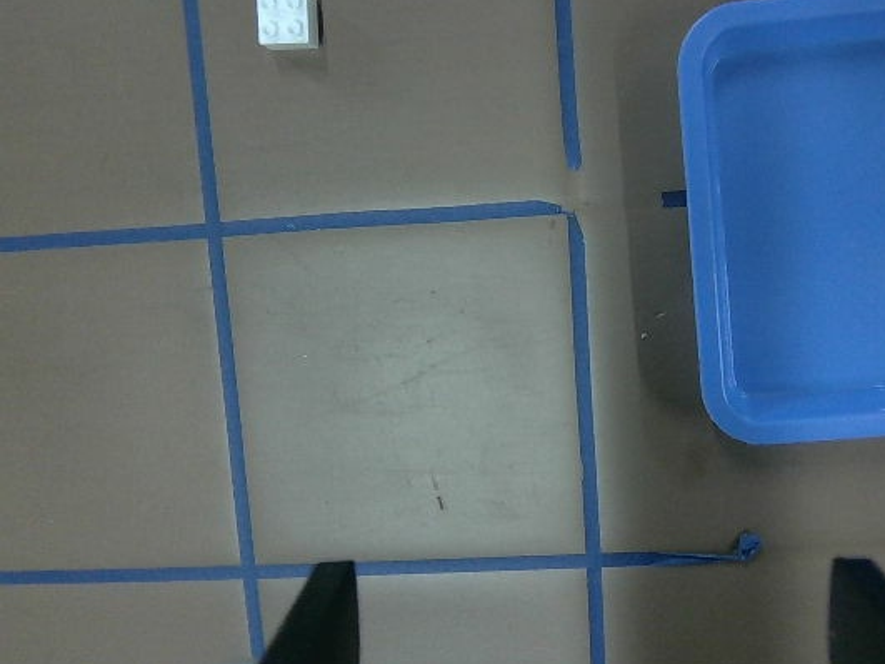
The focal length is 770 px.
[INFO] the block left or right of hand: left
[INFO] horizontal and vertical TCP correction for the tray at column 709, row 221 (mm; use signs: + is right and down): (88, -64)
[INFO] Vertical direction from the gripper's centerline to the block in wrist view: up
